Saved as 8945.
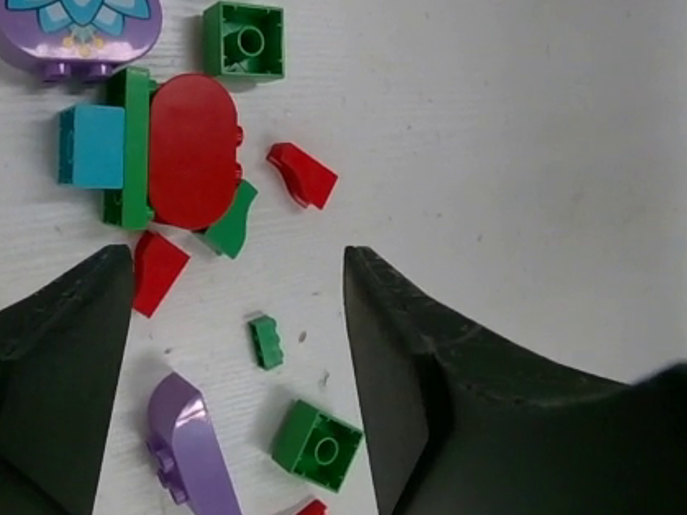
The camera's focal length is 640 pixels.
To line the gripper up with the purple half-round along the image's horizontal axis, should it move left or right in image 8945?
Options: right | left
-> left
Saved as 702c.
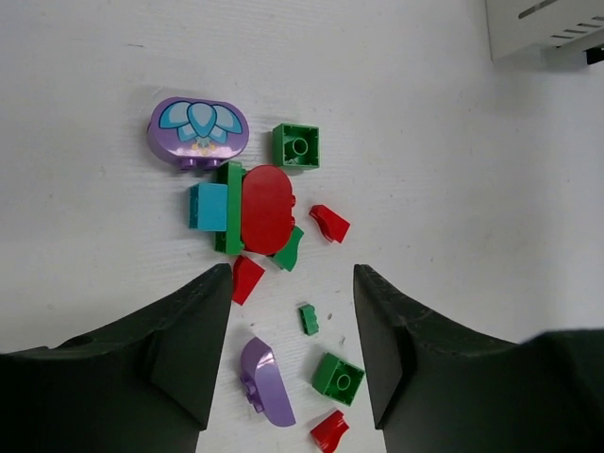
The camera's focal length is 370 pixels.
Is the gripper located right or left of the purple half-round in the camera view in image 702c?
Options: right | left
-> right
